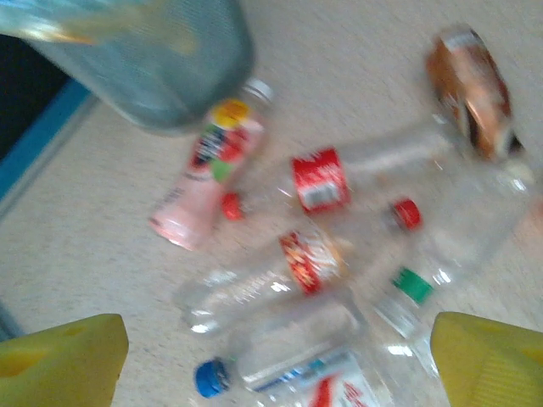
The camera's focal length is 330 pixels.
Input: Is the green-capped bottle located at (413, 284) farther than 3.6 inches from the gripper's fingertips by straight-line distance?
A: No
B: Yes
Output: B
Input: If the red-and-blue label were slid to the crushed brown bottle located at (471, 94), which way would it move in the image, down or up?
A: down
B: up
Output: B
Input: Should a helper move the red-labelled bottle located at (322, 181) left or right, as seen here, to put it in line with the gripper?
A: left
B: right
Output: A
